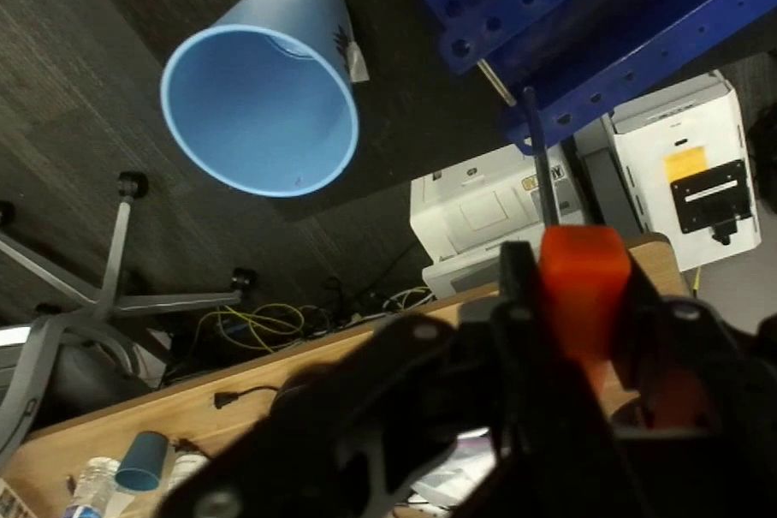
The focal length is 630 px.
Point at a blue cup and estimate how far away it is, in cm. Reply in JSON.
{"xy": [259, 107], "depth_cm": 34.3}
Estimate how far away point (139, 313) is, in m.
1.580
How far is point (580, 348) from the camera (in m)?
0.150
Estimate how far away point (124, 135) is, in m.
1.437
